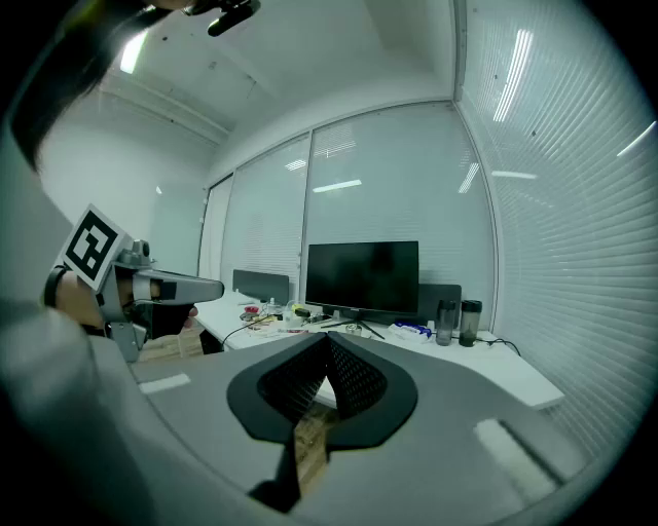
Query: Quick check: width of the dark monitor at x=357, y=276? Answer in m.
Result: About 0.346 meters.
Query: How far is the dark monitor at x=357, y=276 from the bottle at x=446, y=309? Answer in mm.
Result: Straight line: 442 millimeters.
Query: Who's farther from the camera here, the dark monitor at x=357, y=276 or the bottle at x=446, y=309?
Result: The dark monitor is further.
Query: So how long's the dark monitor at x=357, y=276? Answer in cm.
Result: Around 59.8 centimeters, longest side.
